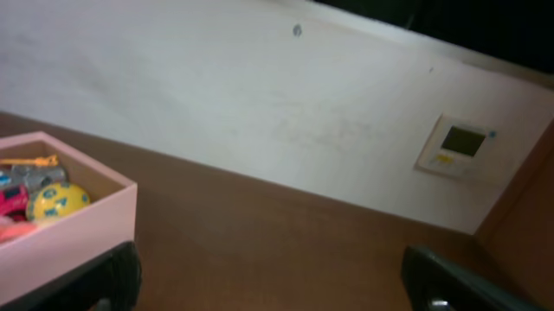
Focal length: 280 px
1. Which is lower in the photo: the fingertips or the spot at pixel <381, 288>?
the spot at pixel <381, 288>
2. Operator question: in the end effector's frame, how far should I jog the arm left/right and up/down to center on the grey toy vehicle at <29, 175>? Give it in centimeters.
left 32.0 cm, then down 10.4 cm
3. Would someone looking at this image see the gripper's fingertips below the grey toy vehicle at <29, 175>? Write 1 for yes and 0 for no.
1
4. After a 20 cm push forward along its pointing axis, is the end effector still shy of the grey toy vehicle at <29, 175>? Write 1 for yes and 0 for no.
1
